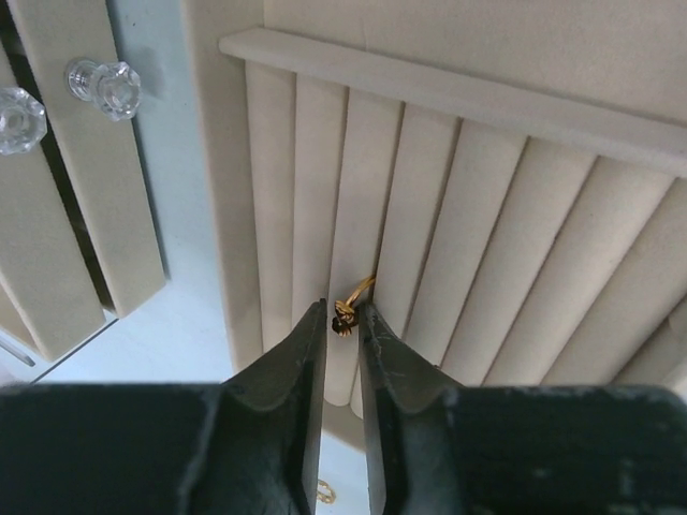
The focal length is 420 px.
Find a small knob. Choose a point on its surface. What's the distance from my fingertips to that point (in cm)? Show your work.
Where the fingertips would meet: at (341, 310), depth ~ 14.9 cm
Small knob: at (105, 85), depth ~ 13.4 cm
Ahead = object depth - fingertip depth = 13.4 - 14.9 = -1.5 cm
Right of the fingertips ~ -7.6 cm
Down from the fingertips ~ -7.4 cm
Total distance = sqrt(ahead**2 + right**2 + down**2) = sqrt((-1.5)**2 + (-7.6)**2 + (-7.4)**2) = 10.7 cm
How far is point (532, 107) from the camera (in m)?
0.09
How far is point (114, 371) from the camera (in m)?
0.37
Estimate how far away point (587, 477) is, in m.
0.03
